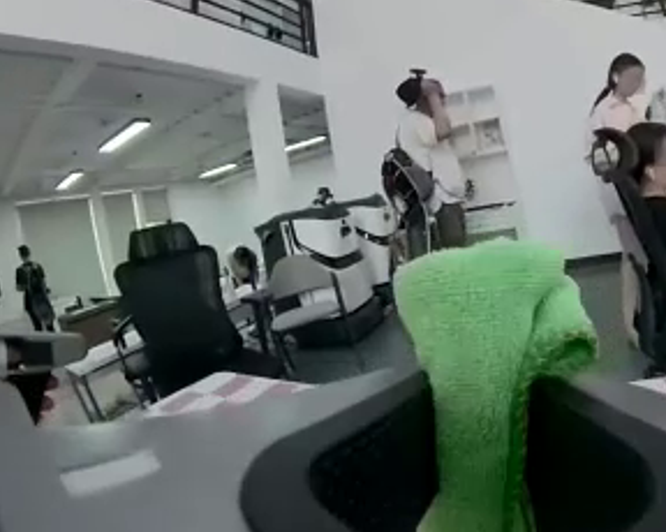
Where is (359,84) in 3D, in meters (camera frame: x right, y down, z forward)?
(0.171, -1.882, 3.454)

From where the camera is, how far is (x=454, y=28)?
2693mm

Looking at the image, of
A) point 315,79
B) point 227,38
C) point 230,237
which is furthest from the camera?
point 230,237

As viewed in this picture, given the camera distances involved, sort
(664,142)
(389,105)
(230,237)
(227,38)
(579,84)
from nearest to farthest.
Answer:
1. (664,142)
2. (579,84)
3. (227,38)
4. (389,105)
5. (230,237)

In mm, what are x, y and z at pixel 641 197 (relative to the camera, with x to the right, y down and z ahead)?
(769, -153, 636)

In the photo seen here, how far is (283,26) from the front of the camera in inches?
152.80

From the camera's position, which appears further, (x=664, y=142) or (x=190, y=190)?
(x=190, y=190)

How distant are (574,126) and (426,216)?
5.753 feet

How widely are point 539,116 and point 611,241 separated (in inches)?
53.80

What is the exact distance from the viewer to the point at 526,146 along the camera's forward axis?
2596 millimetres

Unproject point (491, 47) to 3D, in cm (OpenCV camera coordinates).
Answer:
(129.0, -199.3, 253.8)

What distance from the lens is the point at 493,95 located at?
2610mm

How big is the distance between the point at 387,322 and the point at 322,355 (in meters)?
0.597

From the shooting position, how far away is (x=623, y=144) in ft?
2.290

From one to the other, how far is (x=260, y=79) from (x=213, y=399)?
316.7 cm

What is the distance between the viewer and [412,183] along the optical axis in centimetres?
195.8

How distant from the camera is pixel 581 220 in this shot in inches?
99.04

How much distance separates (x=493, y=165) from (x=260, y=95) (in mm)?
2292

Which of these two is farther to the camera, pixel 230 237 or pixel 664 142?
pixel 230 237

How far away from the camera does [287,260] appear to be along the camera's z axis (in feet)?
8.659

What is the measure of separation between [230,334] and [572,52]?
332.3 cm

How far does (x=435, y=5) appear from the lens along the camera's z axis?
2.739m

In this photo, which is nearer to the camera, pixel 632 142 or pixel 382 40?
pixel 632 142
